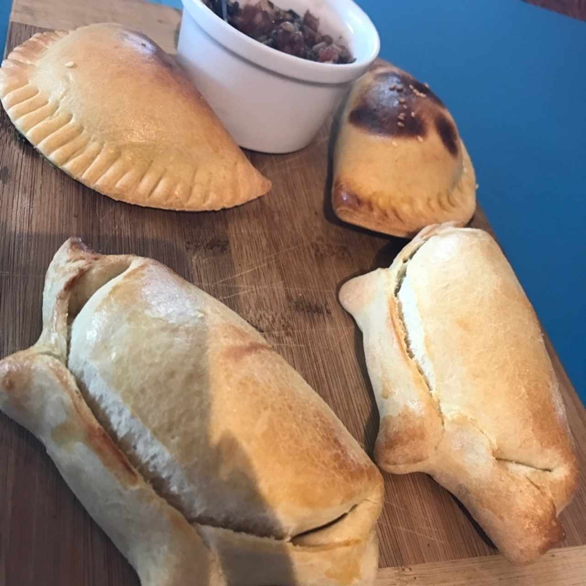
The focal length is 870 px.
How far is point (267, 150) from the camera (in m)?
0.423
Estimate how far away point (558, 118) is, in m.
0.568
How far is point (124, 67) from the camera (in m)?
0.378
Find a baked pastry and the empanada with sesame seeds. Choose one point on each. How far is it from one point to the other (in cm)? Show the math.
Baked pastry: pixel (468, 386), depth ≈ 34.1 cm
Empanada with sesame seeds: pixel (399, 157), depth ≈ 41.6 cm
Offset across the image ≈ 10.3 cm
Depth offset = 41.6 − 34.1 = 7.5 cm
Distance = √(offset across the image² + depth offset²) = √(10.3² + 7.5²) = 12.7 cm
